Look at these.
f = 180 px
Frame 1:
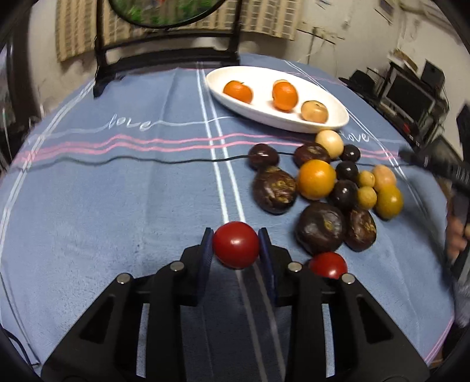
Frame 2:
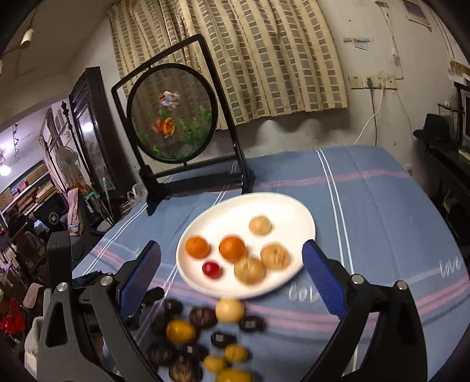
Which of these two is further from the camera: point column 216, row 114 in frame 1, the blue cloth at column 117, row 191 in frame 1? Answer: point column 216, row 114 in frame 1
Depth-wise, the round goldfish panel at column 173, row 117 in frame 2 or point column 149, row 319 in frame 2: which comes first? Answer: point column 149, row 319 in frame 2
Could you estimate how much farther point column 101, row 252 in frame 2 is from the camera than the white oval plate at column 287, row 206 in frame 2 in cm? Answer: 7.2
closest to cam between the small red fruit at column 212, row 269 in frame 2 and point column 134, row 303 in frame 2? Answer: point column 134, row 303 in frame 2
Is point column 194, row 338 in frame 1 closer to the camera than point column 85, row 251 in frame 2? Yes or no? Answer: Yes.
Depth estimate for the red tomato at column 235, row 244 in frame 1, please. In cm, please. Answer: 10.3
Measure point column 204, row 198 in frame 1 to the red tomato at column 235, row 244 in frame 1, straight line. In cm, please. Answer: 6.0
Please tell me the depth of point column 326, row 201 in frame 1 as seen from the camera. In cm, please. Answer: 16.3
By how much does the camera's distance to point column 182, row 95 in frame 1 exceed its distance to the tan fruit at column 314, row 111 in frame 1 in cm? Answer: 4.3
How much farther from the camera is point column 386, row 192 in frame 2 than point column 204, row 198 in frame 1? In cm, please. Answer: 12.8
